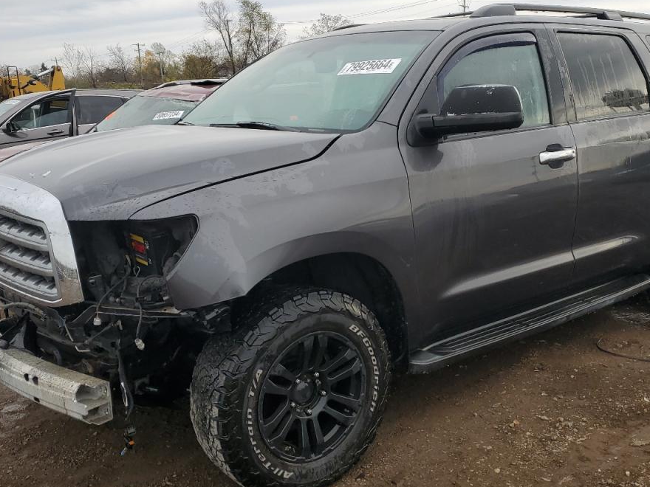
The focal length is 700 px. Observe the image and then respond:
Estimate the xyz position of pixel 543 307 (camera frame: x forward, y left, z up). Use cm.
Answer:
(377, -120, -35)

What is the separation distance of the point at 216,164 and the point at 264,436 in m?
1.06

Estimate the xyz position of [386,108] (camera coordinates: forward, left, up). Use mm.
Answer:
(3115, -276, 600)

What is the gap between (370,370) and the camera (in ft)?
9.68

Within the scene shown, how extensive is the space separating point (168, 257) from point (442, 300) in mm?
1302

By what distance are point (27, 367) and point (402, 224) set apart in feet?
5.25

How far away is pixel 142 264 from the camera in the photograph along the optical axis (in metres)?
2.62

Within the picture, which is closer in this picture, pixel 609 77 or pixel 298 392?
pixel 298 392

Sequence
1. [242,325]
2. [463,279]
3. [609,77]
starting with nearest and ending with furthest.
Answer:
1. [242,325]
2. [463,279]
3. [609,77]

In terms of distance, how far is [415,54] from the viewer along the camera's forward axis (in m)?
3.29

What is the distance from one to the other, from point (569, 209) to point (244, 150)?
73.3 inches

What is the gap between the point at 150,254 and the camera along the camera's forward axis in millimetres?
2584

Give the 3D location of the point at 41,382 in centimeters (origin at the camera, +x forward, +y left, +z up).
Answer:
(266, 106, -52)

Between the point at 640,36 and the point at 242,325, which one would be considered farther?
the point at 640,36

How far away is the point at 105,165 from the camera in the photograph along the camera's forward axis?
2.74m

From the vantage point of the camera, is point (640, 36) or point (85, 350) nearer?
point (85, 350)

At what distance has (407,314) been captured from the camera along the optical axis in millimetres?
3124

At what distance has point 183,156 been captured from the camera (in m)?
2.75

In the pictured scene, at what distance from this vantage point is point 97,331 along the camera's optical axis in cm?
266

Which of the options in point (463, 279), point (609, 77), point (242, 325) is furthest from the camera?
point (609, 77)

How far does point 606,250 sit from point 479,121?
1.50 metres

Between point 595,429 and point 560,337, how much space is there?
129cm

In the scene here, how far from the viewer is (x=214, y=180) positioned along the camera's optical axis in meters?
2.63
